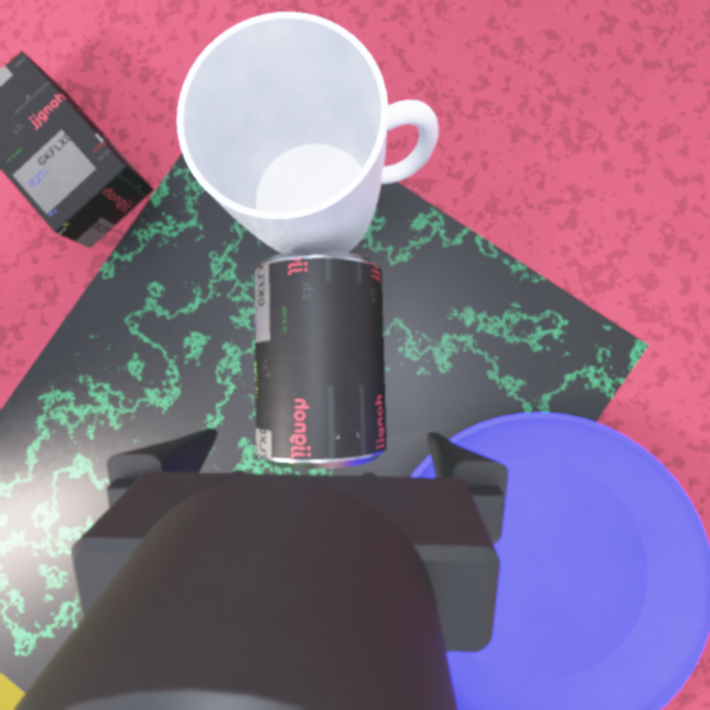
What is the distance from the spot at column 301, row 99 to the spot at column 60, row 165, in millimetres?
158
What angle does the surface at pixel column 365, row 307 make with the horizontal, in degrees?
50
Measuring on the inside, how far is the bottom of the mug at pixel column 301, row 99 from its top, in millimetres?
92
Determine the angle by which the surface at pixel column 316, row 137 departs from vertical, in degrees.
9
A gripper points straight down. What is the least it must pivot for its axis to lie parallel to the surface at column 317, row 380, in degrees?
84
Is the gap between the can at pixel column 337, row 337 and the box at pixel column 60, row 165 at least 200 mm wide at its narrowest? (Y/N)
N
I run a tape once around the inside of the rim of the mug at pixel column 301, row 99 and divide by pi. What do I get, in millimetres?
90
